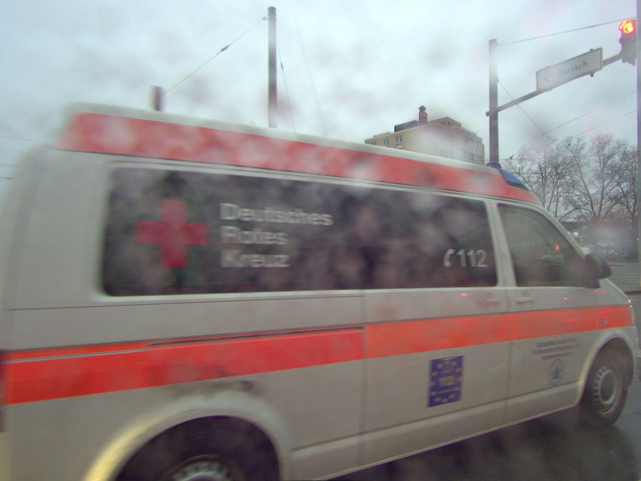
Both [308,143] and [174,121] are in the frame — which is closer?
[174,121]

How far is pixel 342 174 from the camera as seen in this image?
2265 mm

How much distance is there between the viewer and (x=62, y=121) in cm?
167

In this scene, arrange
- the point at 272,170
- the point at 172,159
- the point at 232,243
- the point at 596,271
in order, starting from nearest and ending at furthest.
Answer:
the point at 172,159 < the point at 232,243 < the point at 272,170 < the point at 596,271

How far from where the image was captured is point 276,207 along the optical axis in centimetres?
183

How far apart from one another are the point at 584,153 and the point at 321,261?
10810mm

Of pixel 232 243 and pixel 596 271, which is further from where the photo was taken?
pixel 596 271

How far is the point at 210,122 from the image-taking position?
1.95m

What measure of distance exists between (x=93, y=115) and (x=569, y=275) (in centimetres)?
331

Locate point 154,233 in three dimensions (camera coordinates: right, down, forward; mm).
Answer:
(-626, -25, 1498)

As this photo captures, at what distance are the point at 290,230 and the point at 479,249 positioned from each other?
138cm

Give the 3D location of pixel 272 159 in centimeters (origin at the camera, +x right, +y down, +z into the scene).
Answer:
(-25, -41, 206)

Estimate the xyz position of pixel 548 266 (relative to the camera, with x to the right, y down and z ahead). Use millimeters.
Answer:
(1754, 190, 3008)

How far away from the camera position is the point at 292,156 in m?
2.13

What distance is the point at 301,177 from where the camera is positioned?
2111 mm

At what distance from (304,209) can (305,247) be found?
0.19 meters

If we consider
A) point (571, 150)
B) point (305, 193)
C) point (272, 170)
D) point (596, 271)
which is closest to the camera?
point (272, 170)

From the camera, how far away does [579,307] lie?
10.2 ft

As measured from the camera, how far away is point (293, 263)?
79.4 inches

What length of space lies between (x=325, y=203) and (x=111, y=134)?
1.06m

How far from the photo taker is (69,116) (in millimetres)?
1686

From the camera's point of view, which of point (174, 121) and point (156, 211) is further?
point (174, 121)

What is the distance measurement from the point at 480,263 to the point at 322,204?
1224mm
